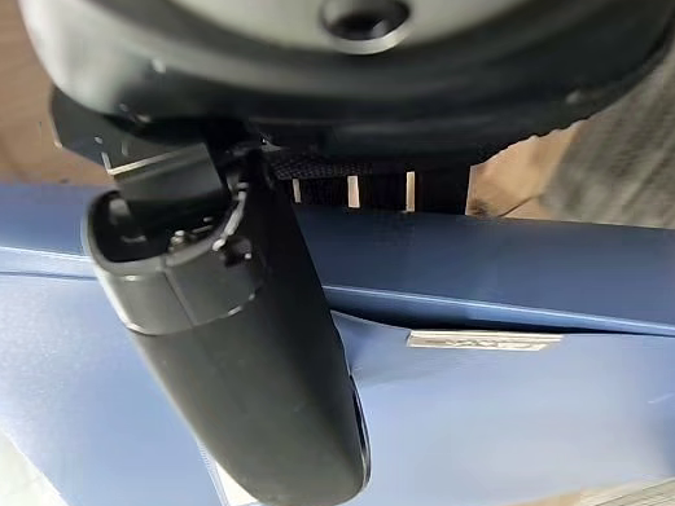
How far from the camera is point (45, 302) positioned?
0.305 feet

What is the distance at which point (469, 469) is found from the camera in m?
0.142

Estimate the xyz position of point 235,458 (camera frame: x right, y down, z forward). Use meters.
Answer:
(-0.020, 0.040, 0.073)

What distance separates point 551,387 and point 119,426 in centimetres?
13.4

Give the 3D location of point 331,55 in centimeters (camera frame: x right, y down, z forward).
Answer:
(-0.1, -2.2, 4.6)

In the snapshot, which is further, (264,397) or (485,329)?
(485,329)

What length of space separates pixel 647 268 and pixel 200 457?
6.12 inches

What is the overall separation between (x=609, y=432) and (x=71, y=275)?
6.49 inches

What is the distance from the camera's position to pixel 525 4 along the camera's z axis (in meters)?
0.043

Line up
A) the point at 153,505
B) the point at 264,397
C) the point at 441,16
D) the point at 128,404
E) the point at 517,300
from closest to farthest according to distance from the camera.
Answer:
the point at 441,16 < the point at 264,397 < the point at 517,300 < the point at 128,404 < the point at 153,505

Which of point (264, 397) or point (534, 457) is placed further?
point (534, 457)

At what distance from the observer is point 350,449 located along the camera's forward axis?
3.12 inches

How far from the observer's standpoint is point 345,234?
102 mm

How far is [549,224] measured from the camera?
4.55 inches

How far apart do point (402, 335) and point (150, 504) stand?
0.474ft

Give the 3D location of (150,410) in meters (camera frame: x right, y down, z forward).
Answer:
(-0.059, 0.050, 0.120)

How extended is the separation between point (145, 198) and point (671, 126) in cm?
78.8

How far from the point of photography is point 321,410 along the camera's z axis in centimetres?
7.1

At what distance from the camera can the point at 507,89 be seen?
0.170ft

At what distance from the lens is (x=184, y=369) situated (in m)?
0.059

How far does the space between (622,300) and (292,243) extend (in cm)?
8.4

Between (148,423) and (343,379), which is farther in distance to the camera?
(148,423)

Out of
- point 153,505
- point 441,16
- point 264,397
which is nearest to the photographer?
point 441,16
